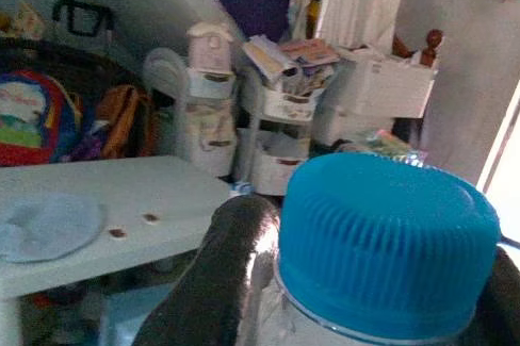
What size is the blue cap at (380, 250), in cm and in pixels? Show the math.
Actual size ≈ 3.2 cm
Opposite edges: (281, 228), (489, 274)
Apparent size = √((489 - 281)² + (274 - 228)²) = 213 px
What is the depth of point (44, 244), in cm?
84.6
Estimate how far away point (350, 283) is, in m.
0.06
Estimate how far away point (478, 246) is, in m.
0.06
